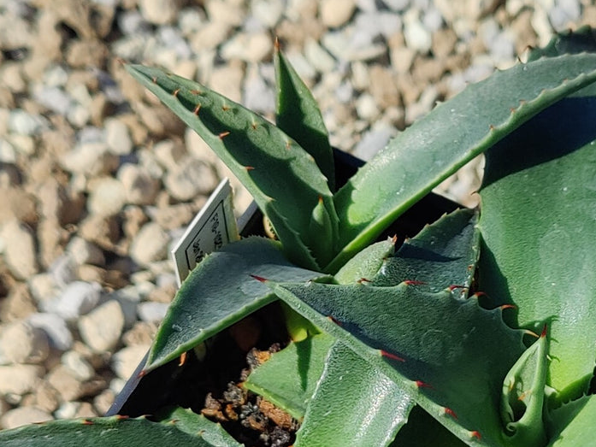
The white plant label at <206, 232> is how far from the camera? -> The depth is 34.5 centimetres.
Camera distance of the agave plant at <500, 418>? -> The agave plant at <500, 418> sits about 31.2 centimetres away.
